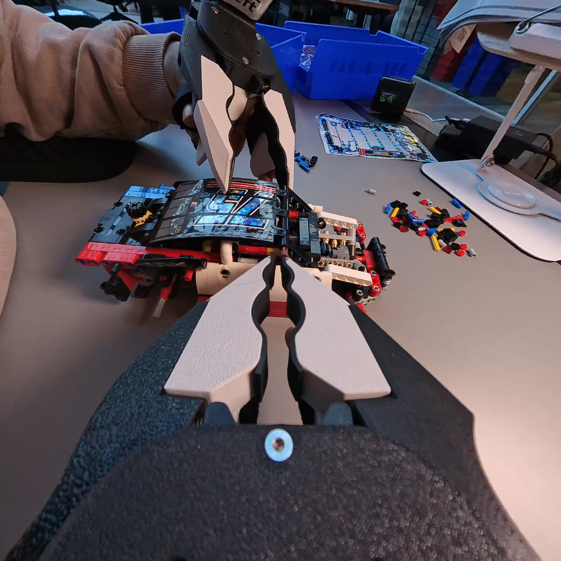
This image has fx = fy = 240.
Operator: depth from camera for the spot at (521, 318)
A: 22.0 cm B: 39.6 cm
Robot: A: 22.0 cm
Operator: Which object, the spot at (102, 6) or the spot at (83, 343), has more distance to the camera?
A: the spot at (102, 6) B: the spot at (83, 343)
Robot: A: the spot at (102, 6)
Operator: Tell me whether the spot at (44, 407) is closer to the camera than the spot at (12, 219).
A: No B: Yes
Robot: B: Yes
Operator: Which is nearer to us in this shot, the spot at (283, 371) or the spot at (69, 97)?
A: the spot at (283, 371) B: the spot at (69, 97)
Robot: A: the spot at (283, 371)
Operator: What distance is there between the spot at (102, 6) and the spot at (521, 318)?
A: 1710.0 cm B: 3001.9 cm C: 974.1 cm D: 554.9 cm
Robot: D: 554.9 cm
